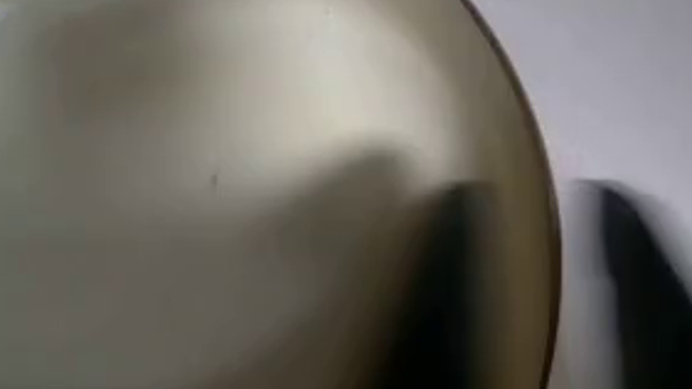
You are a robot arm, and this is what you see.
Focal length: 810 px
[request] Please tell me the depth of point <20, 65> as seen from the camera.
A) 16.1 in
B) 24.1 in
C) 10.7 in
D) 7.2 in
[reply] D
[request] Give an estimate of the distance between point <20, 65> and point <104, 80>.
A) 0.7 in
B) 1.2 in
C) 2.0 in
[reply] A
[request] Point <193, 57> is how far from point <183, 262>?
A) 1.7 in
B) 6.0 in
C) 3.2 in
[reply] A
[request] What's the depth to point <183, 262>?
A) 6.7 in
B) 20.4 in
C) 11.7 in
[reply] A
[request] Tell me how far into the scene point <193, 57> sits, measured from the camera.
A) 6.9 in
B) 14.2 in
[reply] A
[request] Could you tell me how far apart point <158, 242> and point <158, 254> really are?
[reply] 0.1 in
